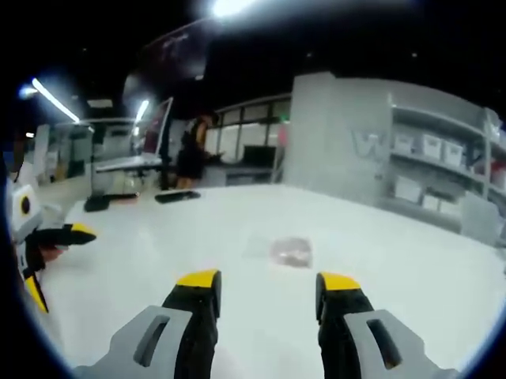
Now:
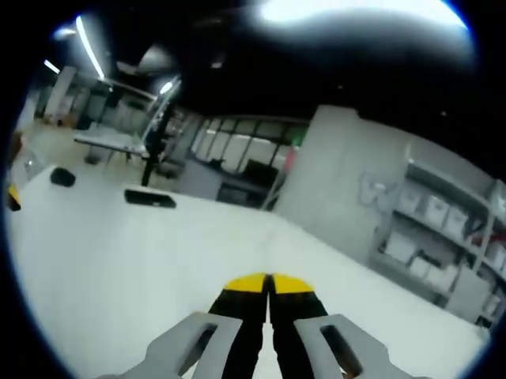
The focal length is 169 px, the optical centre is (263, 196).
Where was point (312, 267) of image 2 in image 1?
[325, 212]
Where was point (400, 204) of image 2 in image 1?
[395, 147]
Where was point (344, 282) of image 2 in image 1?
[354, 219]
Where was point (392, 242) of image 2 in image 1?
[399, 186]
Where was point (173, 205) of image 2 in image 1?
[199, 196]
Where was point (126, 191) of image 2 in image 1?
[157, 197]
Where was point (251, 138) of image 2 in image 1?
[239, 126]
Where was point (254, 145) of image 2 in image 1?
[245, 132]
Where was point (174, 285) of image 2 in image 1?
[225, 238]
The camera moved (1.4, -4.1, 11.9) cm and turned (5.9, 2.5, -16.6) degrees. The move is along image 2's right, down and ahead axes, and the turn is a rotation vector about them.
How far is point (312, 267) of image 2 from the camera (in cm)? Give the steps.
In image 1: (325, 212)
Lens distortion: too large to triangulate
Estimated depth ~ 48.8 cm
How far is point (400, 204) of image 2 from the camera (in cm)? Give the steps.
In image 1: (395, 147)
Lens distortion: too large to triangulate
Estimated depth ~ 150.0 cm
